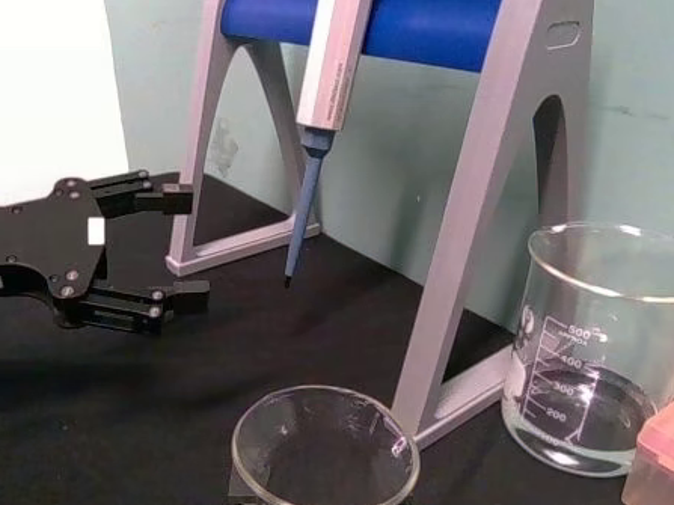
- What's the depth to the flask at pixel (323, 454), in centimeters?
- Close to 16.2 cm.
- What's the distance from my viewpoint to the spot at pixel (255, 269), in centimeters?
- 55.2 cm or so.
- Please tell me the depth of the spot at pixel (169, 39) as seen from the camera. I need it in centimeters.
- Looks like 79.7 cm.
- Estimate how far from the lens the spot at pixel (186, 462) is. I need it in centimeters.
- Depth: 32.7 cm.
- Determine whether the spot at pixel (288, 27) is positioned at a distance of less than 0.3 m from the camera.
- No
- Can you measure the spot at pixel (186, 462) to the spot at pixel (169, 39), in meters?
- Around 0.636 m.
